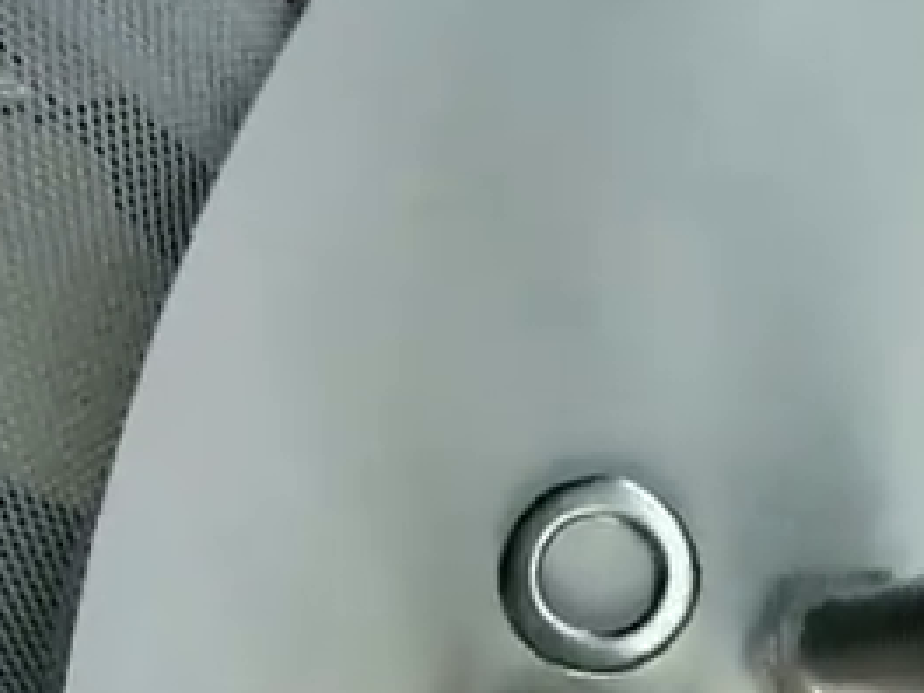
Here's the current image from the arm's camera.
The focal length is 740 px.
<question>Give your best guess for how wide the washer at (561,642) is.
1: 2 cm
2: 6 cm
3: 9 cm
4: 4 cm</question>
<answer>4: 4 cm</answer>
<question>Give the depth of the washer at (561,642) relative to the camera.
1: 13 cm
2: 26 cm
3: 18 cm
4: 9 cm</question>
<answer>1: 13 cm</answer>
